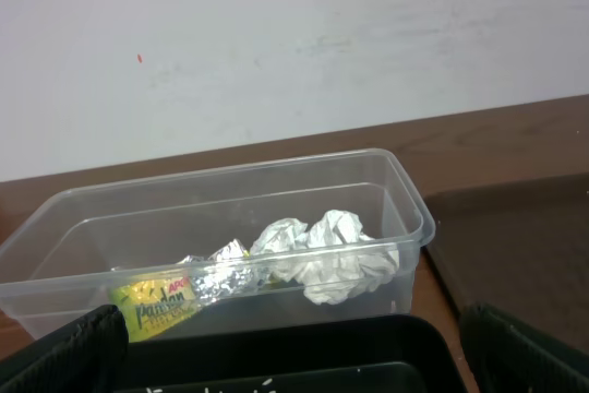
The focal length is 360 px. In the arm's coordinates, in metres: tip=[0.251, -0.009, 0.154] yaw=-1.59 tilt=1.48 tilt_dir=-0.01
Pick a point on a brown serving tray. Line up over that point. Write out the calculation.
Brown serving tray: pixel (531, 249)
Spot straight below the gripper: below the picture
Error right in the picture ≈ 0.205 m
Error up in the picture ≈ 0.186 m
Picture right, in the arm's axes = (cos(yaw), sin(yaw)) = (cos(-1.59), sin(-1.59)) = (-0.019, -1.000)
Picture up, in the arm's axes = (-sin(yaw), cos(yaw)) = (1.000, -0.019)
Move = error right × picture right + error up × picture up = 0.205 × (-0.019, -1.000) + 0.186 × (1.000, -0.019) = (0.182, -0.209) m
New position = tip + move = (0.251, -0.009) + (0.182, -0.209) = (0.433, -0.218) m
Length of the move = √(0.182² + (-0.209)²) = 0.277 m
Lined up before moving (within 0.02 m)? 0.277 ≥ 0.02, so no
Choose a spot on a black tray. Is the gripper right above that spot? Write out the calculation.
Black tray: pixel (381, 354)
Spot straight below the gripper: below the picture
Error right in the picture ≈ 0.048 m
Error up in the picture ≈ 0.091 m
Picture right, in the arm's axes = (cos(yaw), sin(yaw)) = (cos(-1.59), sin(-1.59)) = (-0.019, -1.000)
Picture up, in the arm's axes = (-sin(yaw), cos(yaw)) = (1.000, -0.019)
Move = error right × picture right + error up × picture up = 0.048 × (-0.019, -1.000) + 0.091 × (1.000, -0.019) = (0.090, -0.050) m
New position = tip + move = (0.251, -0.009) + (0.090, -0.050) = (0.341, -0.059) m
Length of the move = √(0.090² + (-0.050)²) = 0.103 m
Lined up (within 0.02 m)? 0.103 ≥ 0.02, so no
